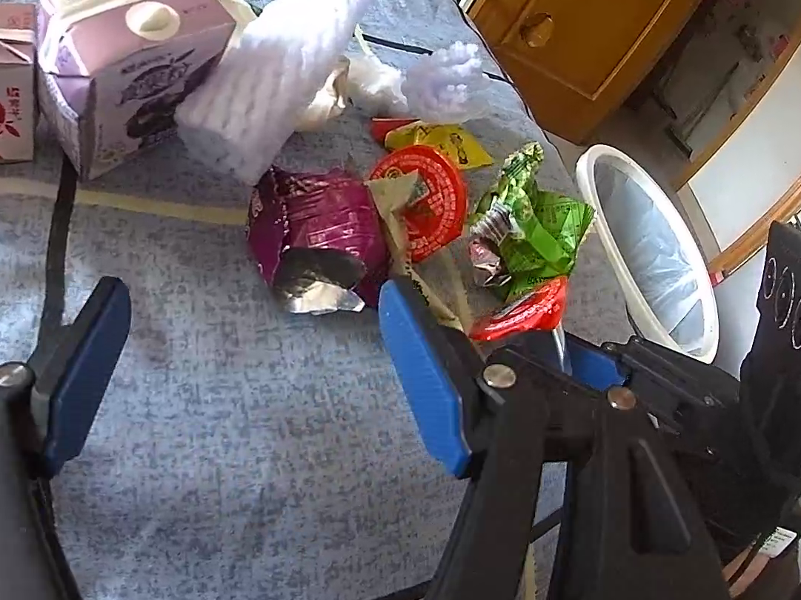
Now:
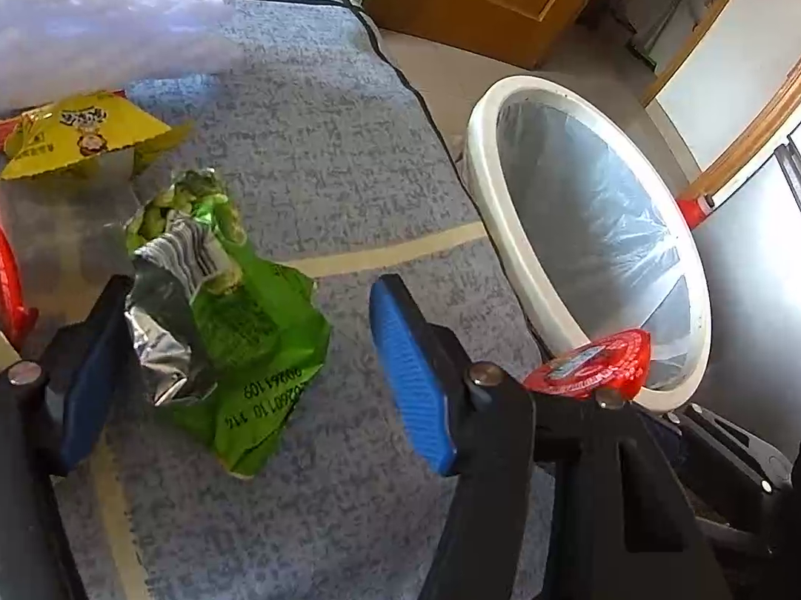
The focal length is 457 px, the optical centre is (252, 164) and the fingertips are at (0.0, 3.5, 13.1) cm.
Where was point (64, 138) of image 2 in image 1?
[451, 150]
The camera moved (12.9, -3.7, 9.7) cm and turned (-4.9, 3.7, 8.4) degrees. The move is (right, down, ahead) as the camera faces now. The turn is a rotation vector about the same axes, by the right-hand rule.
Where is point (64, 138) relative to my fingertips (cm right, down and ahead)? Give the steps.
In image 1: (451, 150)
Lens distortion: too large to triangulate
Depth by eye ≈ 11.8 cm
Right of the camera ≈ -5.2 cm
Down from the camera ≈ -0.7 cm
From the fingertips = (right, down, depth) − fingertips = (-5.2, -0.7, 11.8) − (0.0, 3.5, 13.1) = (-5.2, -4.2, -1.3) cm
Would the fingertips close on that exact spot? no
